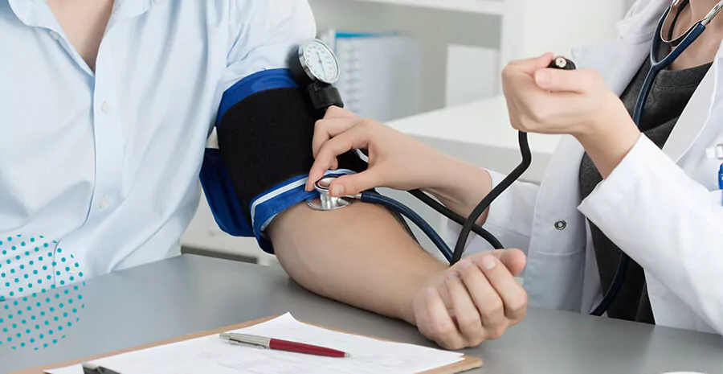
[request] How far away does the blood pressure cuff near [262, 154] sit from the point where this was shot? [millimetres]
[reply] roughly 1278 millimetres
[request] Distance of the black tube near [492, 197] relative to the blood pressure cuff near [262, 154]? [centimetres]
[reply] roughly 24.7 centimetres
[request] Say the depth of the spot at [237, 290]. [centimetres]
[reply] roughly 117.0 centimetres
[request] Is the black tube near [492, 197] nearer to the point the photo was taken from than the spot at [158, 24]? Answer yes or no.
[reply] yes
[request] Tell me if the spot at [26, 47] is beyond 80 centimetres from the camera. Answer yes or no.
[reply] yes
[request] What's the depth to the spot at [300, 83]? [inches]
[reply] roughly 52.8 inches
